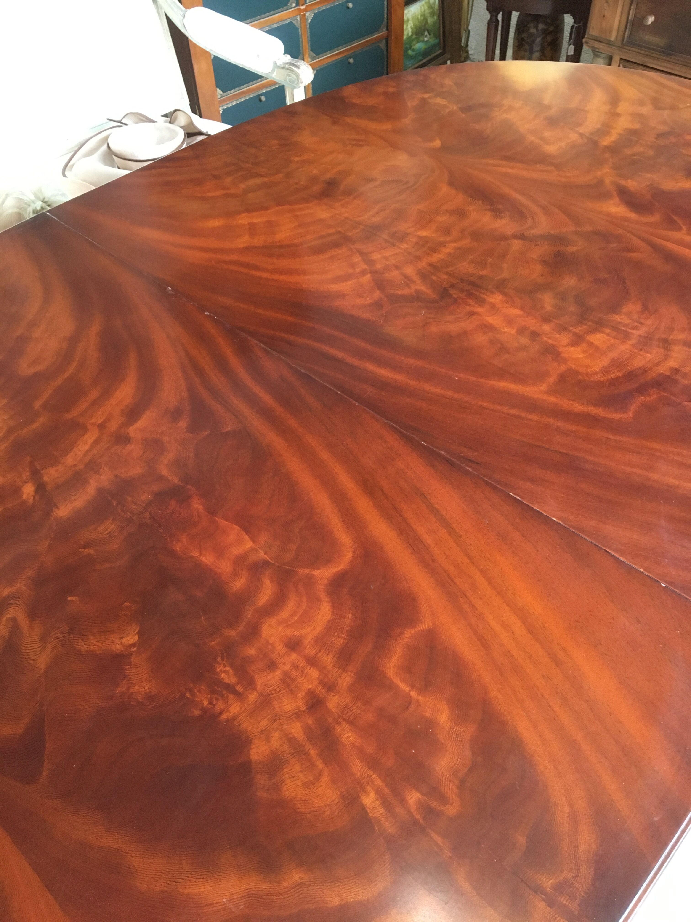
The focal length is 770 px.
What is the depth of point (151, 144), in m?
1.76
